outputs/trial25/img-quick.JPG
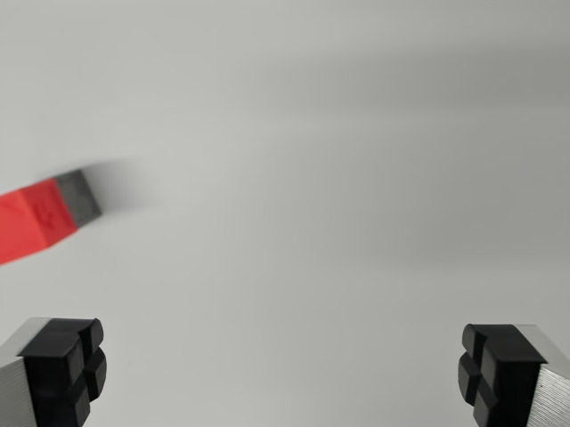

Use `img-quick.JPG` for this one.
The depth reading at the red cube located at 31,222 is thirty-seven centimetres.
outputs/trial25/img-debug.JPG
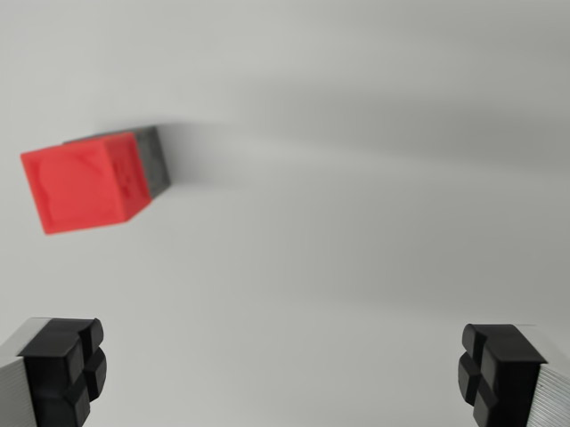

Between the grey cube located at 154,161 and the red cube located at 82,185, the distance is eight centimetres.
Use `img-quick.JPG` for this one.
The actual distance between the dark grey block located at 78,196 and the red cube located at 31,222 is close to eight centimetres.
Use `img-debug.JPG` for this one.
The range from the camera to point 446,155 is thirty-eight centimetres.
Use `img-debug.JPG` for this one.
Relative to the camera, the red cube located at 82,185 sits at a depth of twenty-nine centimetres.
